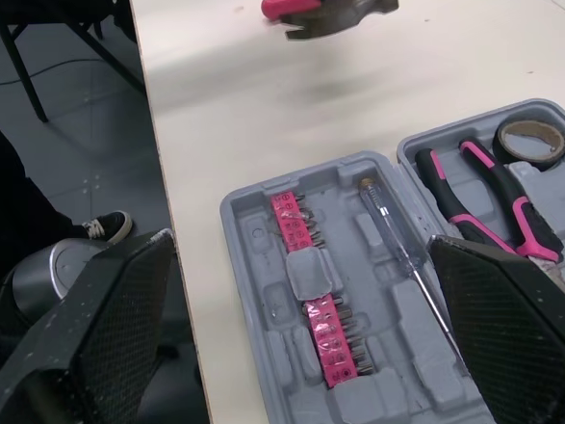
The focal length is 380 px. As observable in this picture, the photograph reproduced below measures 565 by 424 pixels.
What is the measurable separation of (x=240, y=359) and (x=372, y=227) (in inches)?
4.58

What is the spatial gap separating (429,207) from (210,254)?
0.492 ft

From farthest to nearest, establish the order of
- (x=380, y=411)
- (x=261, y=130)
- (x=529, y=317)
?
(x=261, y=130), (x=380, y=411), (x=529, y=317)

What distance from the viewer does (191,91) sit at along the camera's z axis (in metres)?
0.369

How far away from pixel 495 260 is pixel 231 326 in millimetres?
186

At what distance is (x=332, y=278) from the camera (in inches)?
8.85

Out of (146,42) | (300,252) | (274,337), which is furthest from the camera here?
(146,42)

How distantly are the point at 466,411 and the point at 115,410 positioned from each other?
179 millimetres

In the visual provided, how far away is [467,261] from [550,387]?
0.096 feet

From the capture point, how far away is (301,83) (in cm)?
34.8

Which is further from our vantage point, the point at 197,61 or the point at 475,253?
the point at 197,61

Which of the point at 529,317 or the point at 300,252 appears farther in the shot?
the point at 300,252

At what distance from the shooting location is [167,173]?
317 millimetres

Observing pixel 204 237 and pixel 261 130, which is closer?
pixel 204 237

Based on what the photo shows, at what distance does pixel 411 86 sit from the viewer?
0.325m

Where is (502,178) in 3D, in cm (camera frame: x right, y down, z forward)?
(14.1, -2.1, 24.3)

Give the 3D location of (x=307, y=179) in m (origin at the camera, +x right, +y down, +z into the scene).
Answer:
(0.017, -0.022, 0.266)

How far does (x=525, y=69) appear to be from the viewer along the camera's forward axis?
31.7cm

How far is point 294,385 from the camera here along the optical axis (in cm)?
19.9

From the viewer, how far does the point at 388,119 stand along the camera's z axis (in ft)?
1.011

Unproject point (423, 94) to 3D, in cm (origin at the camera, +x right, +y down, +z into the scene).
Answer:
(11.7, -9.8, 31.7)

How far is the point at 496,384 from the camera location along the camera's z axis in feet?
0.246

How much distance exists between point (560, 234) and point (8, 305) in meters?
0.410
